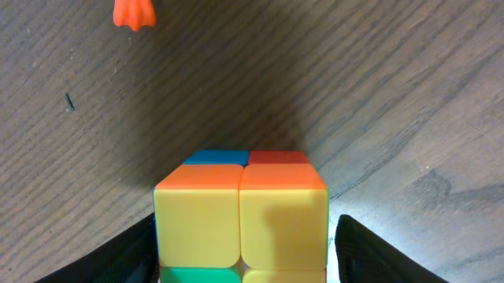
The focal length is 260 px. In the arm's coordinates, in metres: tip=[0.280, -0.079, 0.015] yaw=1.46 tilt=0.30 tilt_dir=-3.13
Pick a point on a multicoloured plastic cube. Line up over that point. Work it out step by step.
Multicoloured plastic cube: at (201, 211)
Where the gripper would land: (249, 234)
Error right in the image ≈ -0.013 m
Error up in the image ≈ 0.017 m
Image right, in the arm's axes = (cos(yaw), sin(yaw)) = (cos(1.46), sin(1.46)) = (0.111, 0.994)
Image up, in the arm's axes = (-sin(yaw), cos(yaw)) = (-0.994, 0.111)
Move = error right × image right + error up × image up = -0.013 × (0.111, 0.994) + 0.017 × (-0.994, 0.111) = (-0.018, -0.011) m
New position = tip + move = (0.280, -0.079) + (-0.018, -0.011) = (0.262, -0.090) m
Distance to move = √((-0.018)² + (-0.011)²) = 0.021 m
Lined up already (within 0.02 m)? 0.021 ≥ 0.02, so no
